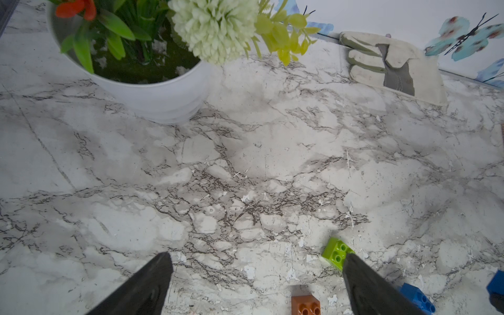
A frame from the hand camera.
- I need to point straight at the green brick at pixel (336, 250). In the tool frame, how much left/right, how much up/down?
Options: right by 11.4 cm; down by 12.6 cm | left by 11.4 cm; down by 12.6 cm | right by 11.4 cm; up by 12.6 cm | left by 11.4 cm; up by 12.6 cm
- right by 11.4 cm; down by 12.6 cm
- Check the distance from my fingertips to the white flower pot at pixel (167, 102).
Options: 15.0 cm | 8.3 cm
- 15.0 cm
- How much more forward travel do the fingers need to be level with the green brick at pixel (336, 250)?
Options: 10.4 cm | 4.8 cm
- 10.4 cm
